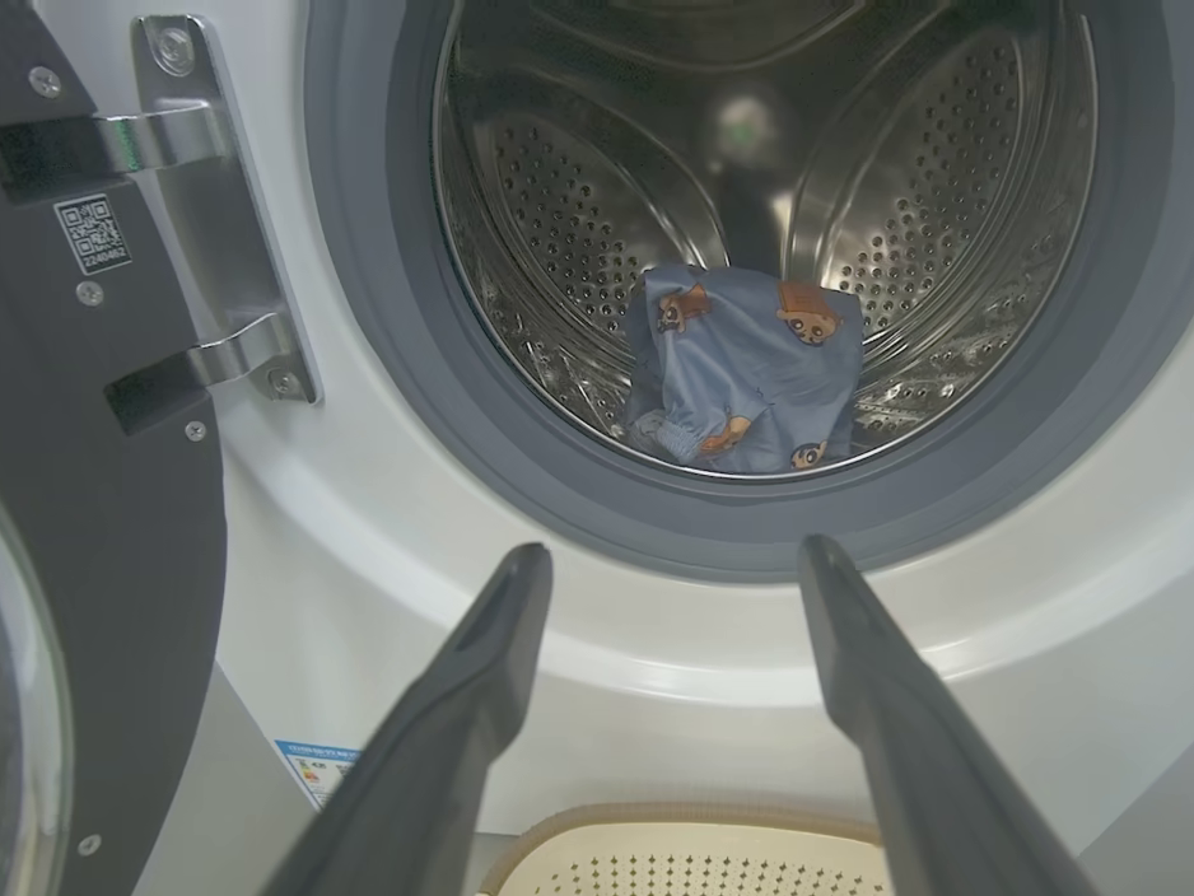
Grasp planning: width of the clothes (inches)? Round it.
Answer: 6 inches.
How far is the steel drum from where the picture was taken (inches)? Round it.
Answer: 22 inches.
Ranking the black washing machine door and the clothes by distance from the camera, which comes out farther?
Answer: The clothes.
